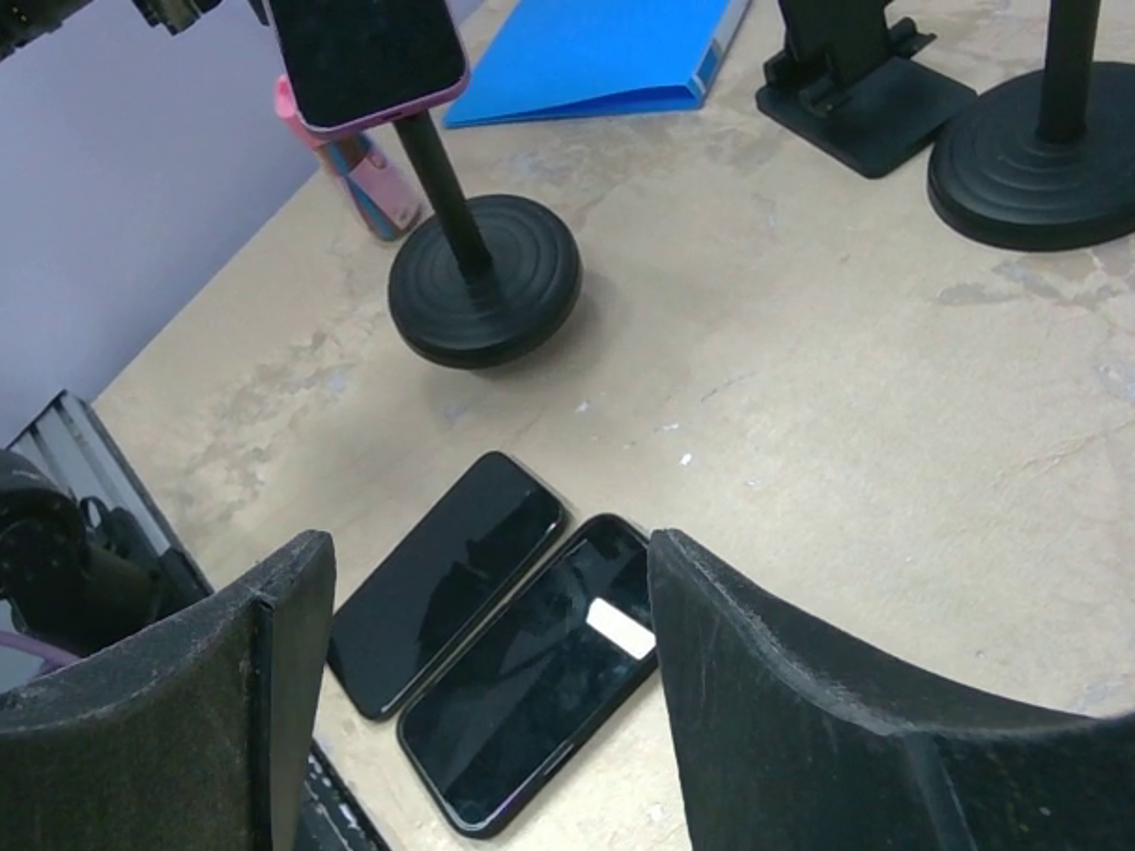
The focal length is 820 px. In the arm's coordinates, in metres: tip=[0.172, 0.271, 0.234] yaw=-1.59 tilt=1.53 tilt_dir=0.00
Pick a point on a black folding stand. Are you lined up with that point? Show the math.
Black folding stand: at (849, 94)
Going straight down, the gripper lands at: (756, 807)
Gap right in the image: about 0.127 m
Gap up in the image: about 0.368 m
Image right, in the arm's axes = (cos(yaw), sin(yaw)) = (cos(-1.59), sin(-1.59)) = (-0.019, -1.000)
Image up, in the arm's axes = (-sin(yaw), cos(yaw)) = (1.000, -0.019)
Move = gap right * image right + gap up * image up = 0.127 * (-0.019, -1.000) + 0.368 * (1.000, -0.019) = (0.366, -0.134) m
Target = tip + move = (0.172, 0.271) + (0.366, -0.134) = (0.538, 0.137) m
Distance to move = sqrt(0.366^2 + (-0.134)^2) = 0.390 m
Lined up (within 0.02 m)? 0.390 >= 0.02, so no
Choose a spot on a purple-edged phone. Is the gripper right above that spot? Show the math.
Purple-edged phone: at (371, 51)
Going straight down, the gripper lands at: (756, 807)
Gap right in the image: about -0.059 m
Gap up in the image: about 0.243 m
Image right, in the arm's axes = (cos(yaw), sin(yaw)) = (cos(-1.59), sin(-1.59)) = (-0.019, -1.000)
Image up, in the arm's axes = (-sin(yaw), cos(yaw)) = (1.000, -0.019)
Move = gap right * image right + gap up * image up = -0.059 * (-0.019, -1.000) + 0.243 * (1.000, -0.019) = (0.244, 0.054) m
Target = tip + move = (0.172, 0.271) + (0.244, 0.054) = (0.416, 0.325) m
Distance to move = sqrt(0.244^2 + 0.054^2) = 0.250 m
Lined up (within 0.02 m)? 0.250 >= 0.02, so no
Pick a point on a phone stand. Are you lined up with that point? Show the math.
Phone stand: at (1070, 158)
Going straight down, the gripper lands at: (756, 807)
Gap right in the image: about 0.198 m
Gap up in the image: about 0.257 m
Image right, in the arm's axes = (cos(yaw), sin(yaw)) = (cos(-1.59), sin(-1.59)) = (-0.019, -1.000)
Image up, in the arm's axes = (-sin(yaw), cos(yaw)) = (1.000, -0.019)
Move = gap right * image right + gap up * image up = 0.198 * (-0.019, -1.000) + 0.257 * (1.000, -0.019) = (0.253, -0.203) m
Target = tip + move = (0.172, 0.271) + (0.253, -0.203) = (0.425, 0.068) m
Distance to move = sqrt(0.253^2 + (-0.203)^2) = 0.324 m
Lined up (within 0.02 m)? 0.324 >= 0.02, so no
